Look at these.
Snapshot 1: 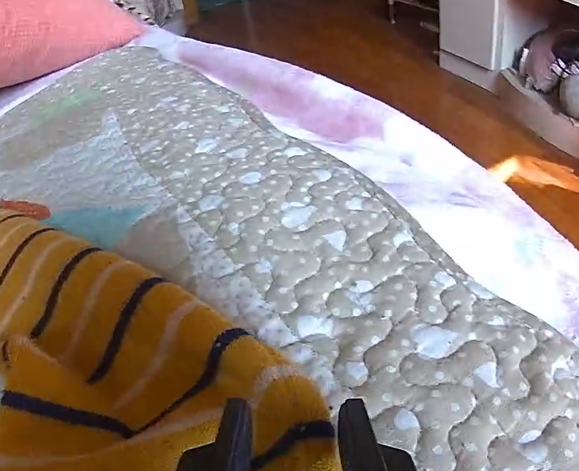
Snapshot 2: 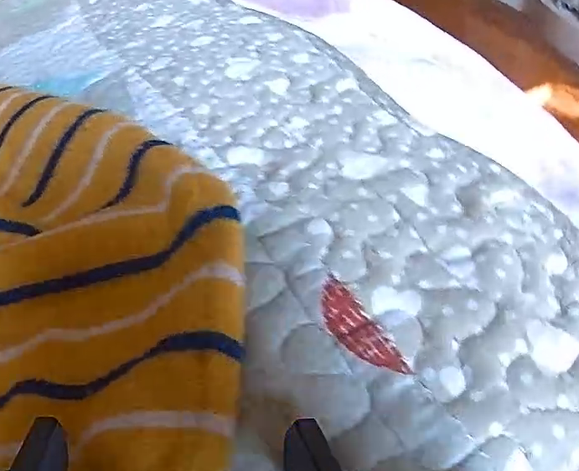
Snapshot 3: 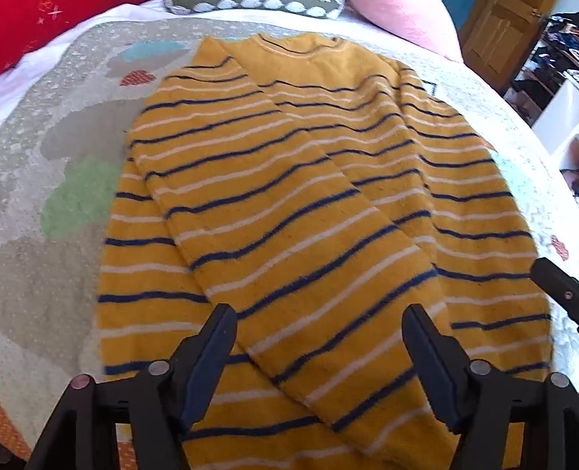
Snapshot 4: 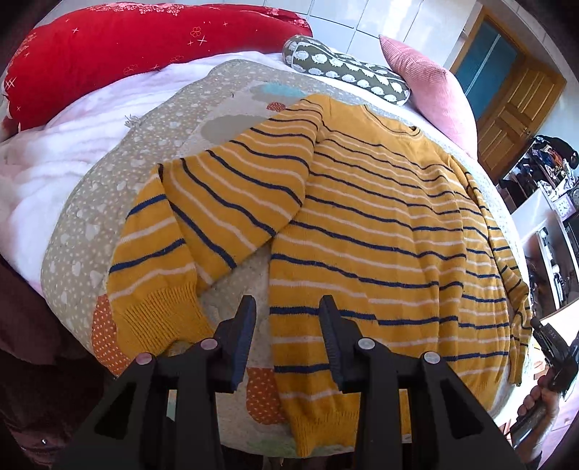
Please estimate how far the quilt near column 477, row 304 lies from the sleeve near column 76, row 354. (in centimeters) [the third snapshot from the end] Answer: That's roughly 12.0 cm.
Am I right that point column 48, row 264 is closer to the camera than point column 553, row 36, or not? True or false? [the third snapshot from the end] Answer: true
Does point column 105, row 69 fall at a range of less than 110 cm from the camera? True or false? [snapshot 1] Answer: true
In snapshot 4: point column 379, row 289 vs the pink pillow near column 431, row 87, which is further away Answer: The pink pillow near column 431, row 87 is deeper.
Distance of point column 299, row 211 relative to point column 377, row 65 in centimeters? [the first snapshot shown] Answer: About 161.7 cm.
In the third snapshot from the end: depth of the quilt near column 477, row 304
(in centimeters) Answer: Looks like 14.2 cm.
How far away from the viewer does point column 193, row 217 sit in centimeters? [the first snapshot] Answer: Estimated at 23.9 cm.
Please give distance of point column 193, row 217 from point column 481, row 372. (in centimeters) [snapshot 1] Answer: About 16.3 cm, straight-line.
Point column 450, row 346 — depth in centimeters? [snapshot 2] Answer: Close to 13.3 cm.
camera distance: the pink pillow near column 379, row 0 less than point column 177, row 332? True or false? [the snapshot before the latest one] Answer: false
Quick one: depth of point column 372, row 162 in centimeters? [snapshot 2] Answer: The camera is 19.5 cm from point column 372, row 162.
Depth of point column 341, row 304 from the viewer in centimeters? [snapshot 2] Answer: Close to 14.9 cm.
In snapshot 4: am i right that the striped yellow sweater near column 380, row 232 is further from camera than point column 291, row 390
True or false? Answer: true
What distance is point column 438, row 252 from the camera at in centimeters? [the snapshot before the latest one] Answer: The camera is 20.6 cm from point column 438, row 252.
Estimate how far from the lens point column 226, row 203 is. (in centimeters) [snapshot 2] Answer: It's roughly 16.2 cm from the lens.
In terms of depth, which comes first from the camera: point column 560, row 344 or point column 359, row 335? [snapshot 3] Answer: Point column 359, row 335, I think.
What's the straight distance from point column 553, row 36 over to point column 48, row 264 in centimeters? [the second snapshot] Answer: Straight line: 141.5 cm.
